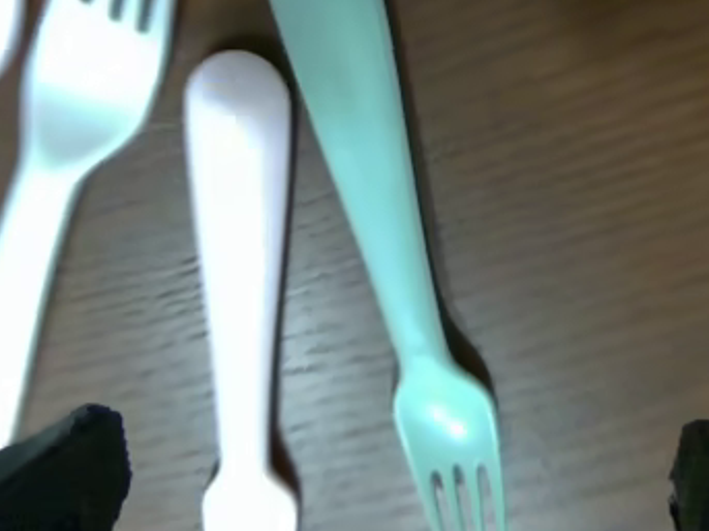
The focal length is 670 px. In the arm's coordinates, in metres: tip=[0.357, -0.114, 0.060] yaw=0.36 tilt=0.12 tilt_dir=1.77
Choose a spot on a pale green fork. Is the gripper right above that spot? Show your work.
Pale green fork: pixel (379, 203)
Where the gripper would land: (391, 286)
Error right in the picture ≈ -0.002 m
Error up in the picture ≈ 0.020 m
Picture right, in the arm's axes = (cos(yaw), sin(yaw)) = (cos(0.36), sin(0.36)) = (0.936, 0.352)
Picture up, in the arm's axes = (-sin(yaw), cos(yaw)) = (-0.352, 0.936)
Move = error right * picture right + error up * picture up = -0.002 * (0.936, 0.352) + 0.020 * (-0.352, 0.936) = (-0.009, 0.018) m
Target = tip + move = (0.357, -0.114) + (-0.009, 0.018) = (0.348, -0.096) m
Length of the move = sqrt((-0.009)^2 + 0.018^2) = 0.02012 m
Lined up (within 0.02 m)? 0.02012 >= 0.02, so no
